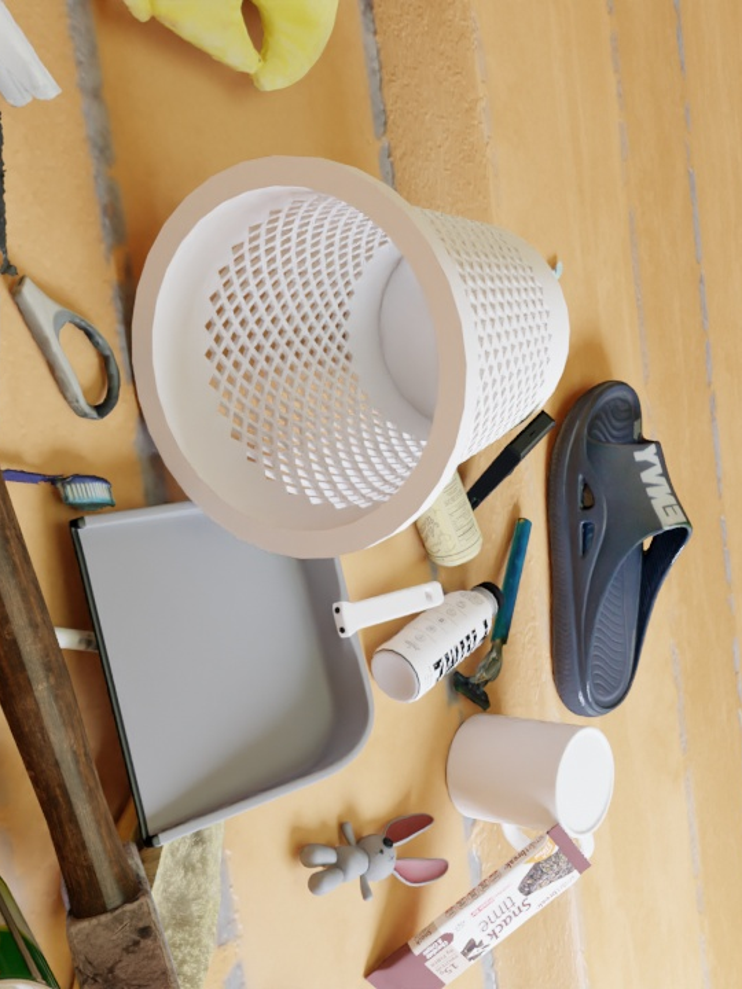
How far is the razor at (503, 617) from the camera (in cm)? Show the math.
Edges: (526, 518), (469, 701)
Real size across the view ≈ 13.7 cm
Apparent size = √((526 - 469)² + (701 - 518)²) = 192 px
Focal length ≈ 1260 px
Distance from the camera = focal length · real size / apparent size = 1260 · 13.7 / 192 = 89.9 cm
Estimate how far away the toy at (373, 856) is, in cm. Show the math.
Edges: (298, 856), (433, 821)
Real size across the view ≈ 8.7 cm
Apparent size = √((433 - 298)² + (856 - 821)²) = 139 px
Distance from the camera = focal length · real size / apparent size = 1260 · 8.7 / 139 = 78.9 cm
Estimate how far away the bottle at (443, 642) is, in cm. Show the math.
Edges: (379, 690), (499, 590)
Real size across the view ≈ 10.4 cm
Apparent size = √((499 - 379)² + (690 - 590)²) = 156 px
Distance from the camera = focal length · real size / apparent size = 1260 · 10.4 / 156 = 84.0 cm
